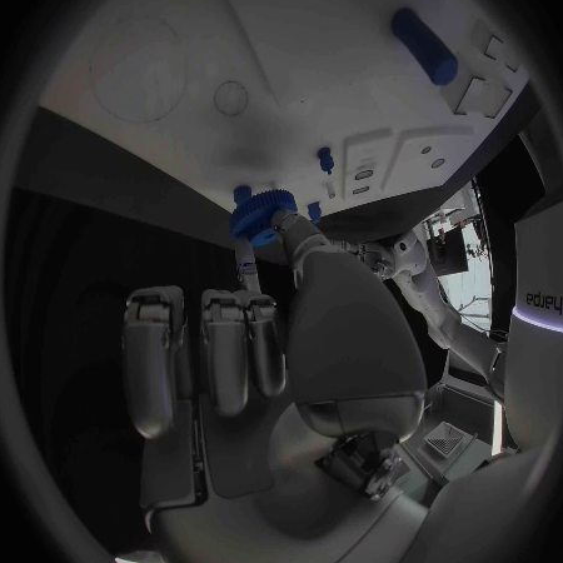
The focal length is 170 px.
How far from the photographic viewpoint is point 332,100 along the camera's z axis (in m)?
0.093

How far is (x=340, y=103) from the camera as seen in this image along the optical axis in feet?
0.313

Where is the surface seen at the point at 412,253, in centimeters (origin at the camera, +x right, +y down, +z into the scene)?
(31.4, -5.2, 32.7)

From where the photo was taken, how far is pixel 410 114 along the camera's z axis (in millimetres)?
96

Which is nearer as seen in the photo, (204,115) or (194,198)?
(204,115)

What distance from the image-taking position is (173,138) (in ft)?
0.307

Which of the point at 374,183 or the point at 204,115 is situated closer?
the point at 204,115

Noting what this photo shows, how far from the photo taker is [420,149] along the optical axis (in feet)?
0.422

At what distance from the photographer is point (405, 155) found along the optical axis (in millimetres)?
142

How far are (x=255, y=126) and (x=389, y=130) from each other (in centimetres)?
13.1

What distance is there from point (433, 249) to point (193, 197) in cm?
198.5

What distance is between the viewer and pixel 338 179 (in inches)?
7.76

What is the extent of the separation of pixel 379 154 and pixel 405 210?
0.298 metres

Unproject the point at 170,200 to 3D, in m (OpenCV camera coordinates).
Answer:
(-0.131, -0.075, 0.163)

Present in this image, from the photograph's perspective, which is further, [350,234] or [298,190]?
[350,234]

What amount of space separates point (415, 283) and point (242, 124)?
47.9 cm

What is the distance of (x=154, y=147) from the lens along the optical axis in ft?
0.305
